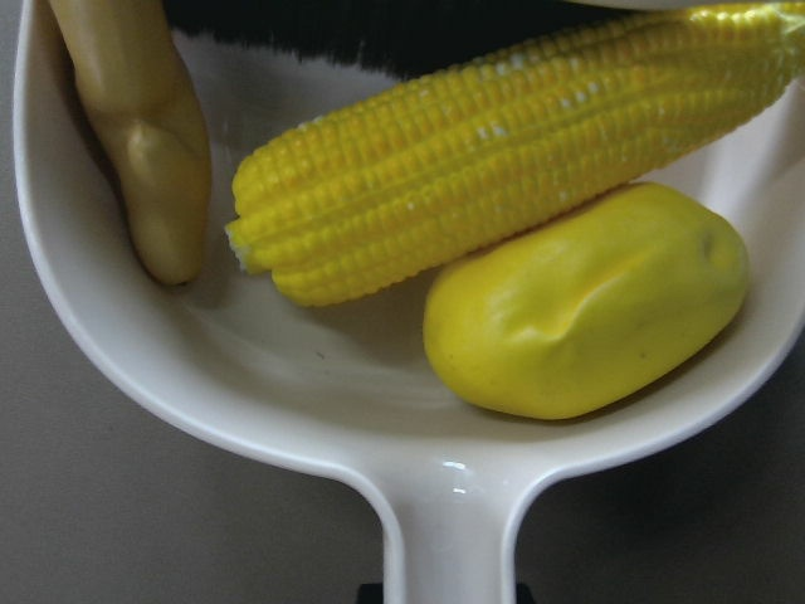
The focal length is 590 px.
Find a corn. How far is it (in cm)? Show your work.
Pixel: (466, 156)
Edges: (489, 55), (555, 216)
Size in the image = √((555 - 489)² + (216 - 55)²) = 174 px
Actual size ≈ 4.5 cm
Depth = focal length × actual size / size in the image = 590 × 4.5 / 174 = 15.3 cm
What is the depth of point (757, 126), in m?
0.19
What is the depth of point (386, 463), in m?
0.15
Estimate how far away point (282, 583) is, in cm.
19.1
